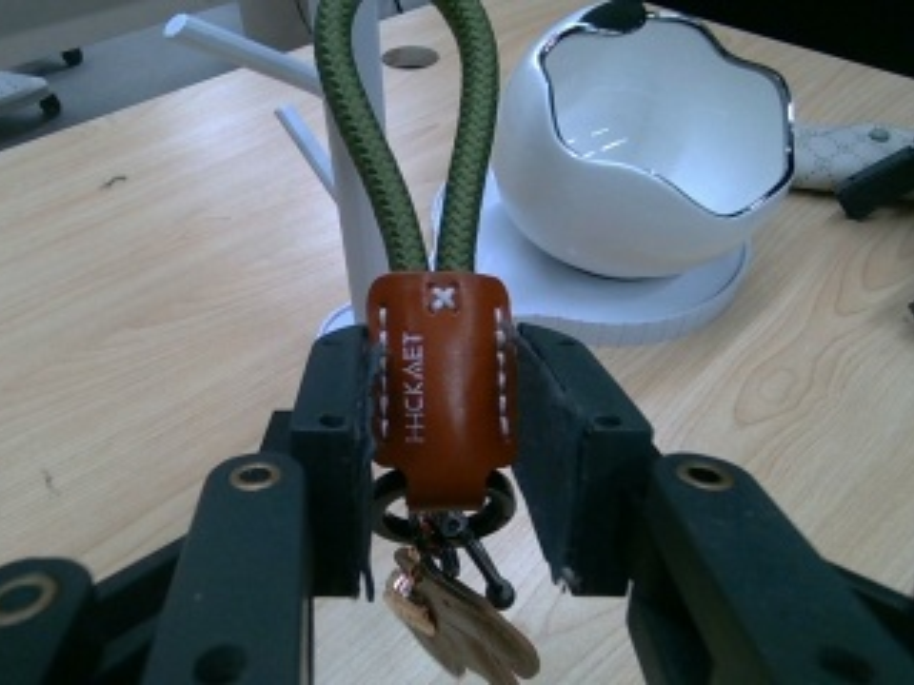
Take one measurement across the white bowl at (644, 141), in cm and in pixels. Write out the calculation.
True span ~ 12.1 cm
Edges: (515, 70), (759, 224)
Span in the image = sqrt((759 - 515)**2 + (224 - 70)**2) = 289 px
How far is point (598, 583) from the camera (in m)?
0.082
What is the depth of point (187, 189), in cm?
39.9
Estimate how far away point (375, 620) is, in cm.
21.0
